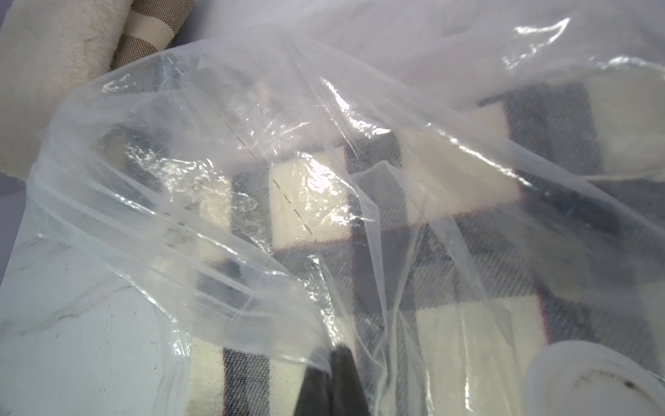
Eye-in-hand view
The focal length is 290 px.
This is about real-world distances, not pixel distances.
distance between pixel (20,260) and pixel (227,24): 51.5 cm.
depth at pixel (39,54): 32.3 cm.
depth to pixel (136,343): 34.2 cm.
pixel (20,260) depth (from camera): 49.4 cm.
depth reading for pixel (423,36): 26.0 cm.
pixel (227,24) range from camera: 38.1 cm.
